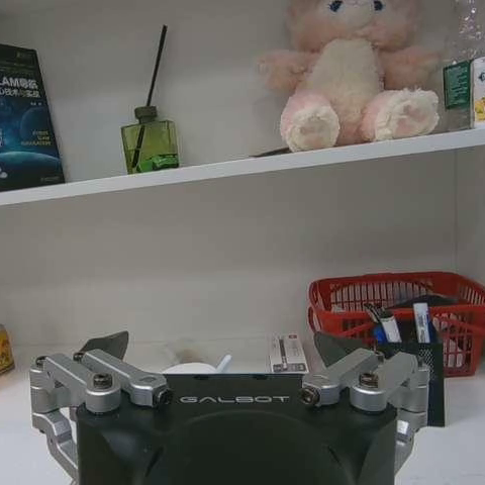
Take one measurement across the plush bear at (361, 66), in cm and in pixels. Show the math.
Actual size ≈ 23.0 cm
Edges: (266, 79), (437, 57)
Size in pixels = √((437 − 266)² + (79 − 57)²) = 172 px
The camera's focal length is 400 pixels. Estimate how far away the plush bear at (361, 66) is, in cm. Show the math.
Distance from the camera = focal length × actual size / size in pixels = 400 × 23.0 / 172 = 53.5 cm
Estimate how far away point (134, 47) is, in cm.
71.4
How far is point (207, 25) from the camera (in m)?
0.684
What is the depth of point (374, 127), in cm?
50.2
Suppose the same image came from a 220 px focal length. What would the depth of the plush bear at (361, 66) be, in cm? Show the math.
Distance from the camera = focal length × actual size / size in pixels = 220 × 23.0 / 172 = 29.4 cm
